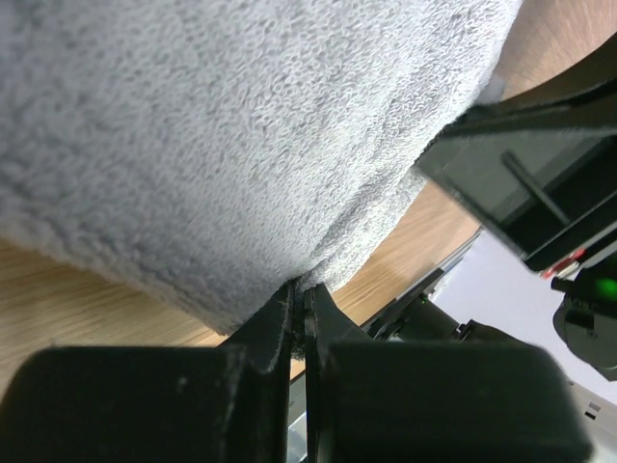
Answer this for the image: point [193, 295] closer to the camera than point [46, 116]?
A) Yes
B) No
Answer: B
How distant is point [380, 128] from point [411, 258]?
A) 12.4 cm
B) 24.4 cm
C) 17.4 cm
Answer: B
Distance between point [46, 116] and point [506, 242] please
A) 7.7 cm
B) 16.6 cm
C) 3.6 cm
Answer: B
Compute the depth of point [380, 128] in camera coordinates.
A) 6.6 cm
B) 13.2 cm
C) 9.3 cm
Answer: B
